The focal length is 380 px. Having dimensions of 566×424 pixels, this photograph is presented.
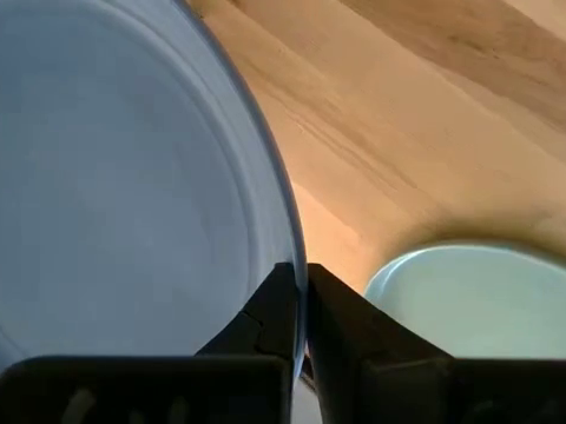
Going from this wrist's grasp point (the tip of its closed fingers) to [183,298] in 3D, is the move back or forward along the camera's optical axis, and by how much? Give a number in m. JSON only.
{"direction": "forward", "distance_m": 0.032}

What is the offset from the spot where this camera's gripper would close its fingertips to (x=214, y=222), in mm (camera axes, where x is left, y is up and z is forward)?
(29, 17, 17)

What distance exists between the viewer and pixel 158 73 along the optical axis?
112mm

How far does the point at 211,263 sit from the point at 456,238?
200 millimetres

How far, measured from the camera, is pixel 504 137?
0.224 meters

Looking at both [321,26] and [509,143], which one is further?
[321,26]

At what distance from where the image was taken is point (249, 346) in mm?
61

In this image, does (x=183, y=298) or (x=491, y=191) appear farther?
(x=491, y=191)

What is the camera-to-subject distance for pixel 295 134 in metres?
0.305

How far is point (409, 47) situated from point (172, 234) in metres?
0.182

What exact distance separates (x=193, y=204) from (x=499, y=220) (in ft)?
0.676

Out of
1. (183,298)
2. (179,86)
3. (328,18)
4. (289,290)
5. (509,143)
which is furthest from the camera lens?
(328,18)

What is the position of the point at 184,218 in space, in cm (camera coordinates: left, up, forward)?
(3.4, -0.2, 13.1)

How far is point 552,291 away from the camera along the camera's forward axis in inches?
9.81

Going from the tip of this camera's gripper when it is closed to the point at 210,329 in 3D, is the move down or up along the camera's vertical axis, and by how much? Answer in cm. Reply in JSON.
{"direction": "down", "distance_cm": 2.3}

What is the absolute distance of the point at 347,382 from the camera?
0.067 meters

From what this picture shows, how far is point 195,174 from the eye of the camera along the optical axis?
0.404ft

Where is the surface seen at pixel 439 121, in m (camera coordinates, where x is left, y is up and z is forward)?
(-0.096, 0.056, 0.240)

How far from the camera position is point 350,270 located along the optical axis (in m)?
0.340

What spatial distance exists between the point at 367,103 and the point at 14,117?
0.202 meters

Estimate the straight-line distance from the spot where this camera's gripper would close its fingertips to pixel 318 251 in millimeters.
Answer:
243

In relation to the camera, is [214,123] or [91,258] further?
[91,258]

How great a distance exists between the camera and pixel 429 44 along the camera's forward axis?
22.2 cm

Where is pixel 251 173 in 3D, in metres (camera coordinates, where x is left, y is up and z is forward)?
(0.009, 0.011, 0.109)

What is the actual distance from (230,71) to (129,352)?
4.92 inches

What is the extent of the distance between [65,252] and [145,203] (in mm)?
50

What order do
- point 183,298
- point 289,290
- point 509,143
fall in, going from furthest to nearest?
point 509,143 > point 183,298 > point 289,290
